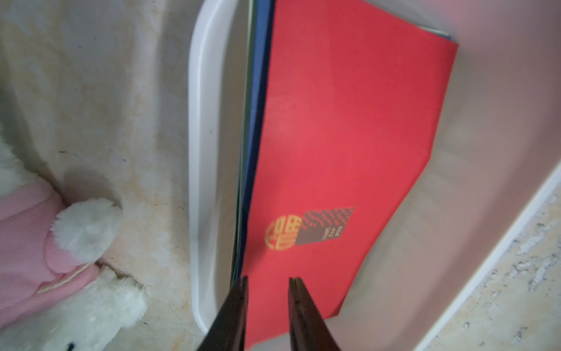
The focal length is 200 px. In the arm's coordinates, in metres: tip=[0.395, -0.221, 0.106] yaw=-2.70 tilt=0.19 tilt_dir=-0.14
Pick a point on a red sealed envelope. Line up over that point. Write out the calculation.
Red sealed envelope: pixel (349, 137)
Spot straight below the gripper: (279, 248)
Offset right in the image: about 0.035 m
Offset up in the image: about 0.062 m
Image right, in the arm's axes = (cos(yaw), sin(yaw)) = (cos(-2.70), sin(-2.70)) = (-0.904, -0.427)
Image up, in the arm's axes = (-sin(yaw), cos(yaw)) = (0.427, -0.904)
Move = offset right * image right + offset up * image up = 0.035 * (-0.904, -0.427) + 0.062 * (0.427, -0.904) = (-0.005, -0.071) m
Target = tip + move = (0.395, -0.221) + (-0.005, -0.071) = (0.390, -0.292) m
Distance to move = sqrt((-0.005)^2 + (-0.071)^2) = 0.071 m
Lined up before the move (within 0.02 m)? 0.071 >= 0.02, so no
